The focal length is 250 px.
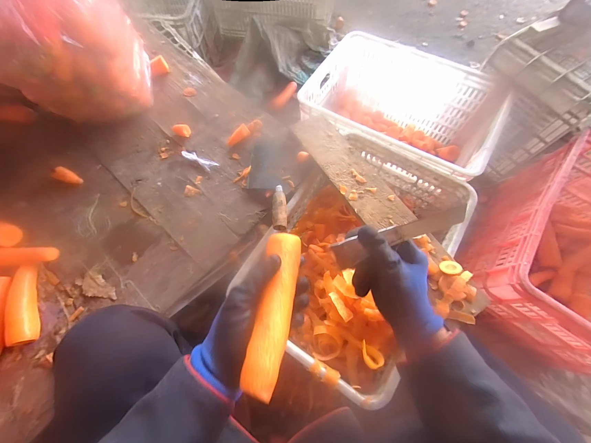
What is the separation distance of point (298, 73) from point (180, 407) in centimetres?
117.8

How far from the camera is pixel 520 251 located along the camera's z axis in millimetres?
531

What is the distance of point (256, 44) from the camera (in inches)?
39.23

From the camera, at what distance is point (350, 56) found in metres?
0.836

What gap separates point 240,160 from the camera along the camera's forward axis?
0.606 m

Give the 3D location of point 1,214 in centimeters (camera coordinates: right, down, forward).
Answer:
(-63.8, -1.5, 54.5)

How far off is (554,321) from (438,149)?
599 mm

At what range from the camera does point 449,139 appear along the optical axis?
91.3 centimetres

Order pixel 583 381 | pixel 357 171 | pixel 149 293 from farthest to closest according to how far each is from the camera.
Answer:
pixel 583 381 > pixel 357 171 > pixel 149 293

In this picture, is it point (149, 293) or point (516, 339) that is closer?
point (149, 293)

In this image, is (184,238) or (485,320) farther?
(485,320)

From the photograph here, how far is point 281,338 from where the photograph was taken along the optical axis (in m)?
0.268

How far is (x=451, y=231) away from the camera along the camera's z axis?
56.5 cm

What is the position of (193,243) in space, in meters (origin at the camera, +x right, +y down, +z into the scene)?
(-0.218, 0.047, 0.536)

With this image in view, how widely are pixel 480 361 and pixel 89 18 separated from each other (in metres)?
0.775

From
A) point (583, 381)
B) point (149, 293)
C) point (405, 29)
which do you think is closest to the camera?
point (149, 293)

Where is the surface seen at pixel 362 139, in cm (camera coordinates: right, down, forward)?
(17.1, -21.0, 64.4)

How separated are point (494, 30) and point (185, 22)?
1381mm

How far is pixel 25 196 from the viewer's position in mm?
567

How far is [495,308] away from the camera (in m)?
0.622

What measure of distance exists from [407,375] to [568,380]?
70.8 cm

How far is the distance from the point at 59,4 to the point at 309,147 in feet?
1.606

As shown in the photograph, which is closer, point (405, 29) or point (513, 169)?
point (513, 169)
